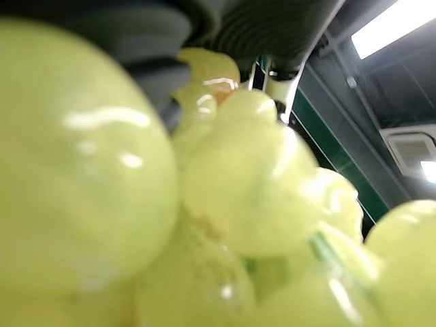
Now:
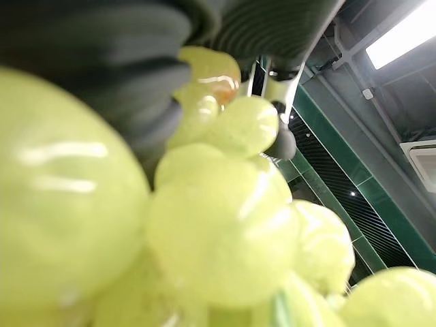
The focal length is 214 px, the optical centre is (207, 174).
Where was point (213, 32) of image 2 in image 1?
on the gripper
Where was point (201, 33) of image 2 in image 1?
on the gripper
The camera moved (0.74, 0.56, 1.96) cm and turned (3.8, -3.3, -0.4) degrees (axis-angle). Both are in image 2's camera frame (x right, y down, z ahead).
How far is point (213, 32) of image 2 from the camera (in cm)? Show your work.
In image 1: it moves with the camera, so can't triangulate
Estimated depth ≈ 6.8 cm
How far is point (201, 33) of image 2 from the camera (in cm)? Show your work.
In image 1: it moves with the camera, so can't triangulate
Estimated depth ≈ 6.7 cm
